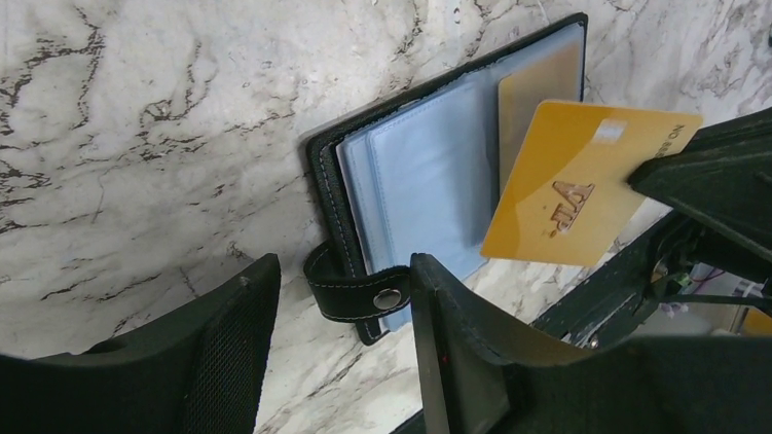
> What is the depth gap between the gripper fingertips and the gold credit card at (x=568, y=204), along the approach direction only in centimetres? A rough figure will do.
3 centimeters
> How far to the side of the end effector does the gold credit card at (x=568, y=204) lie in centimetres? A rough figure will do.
Right by 9 centimeters
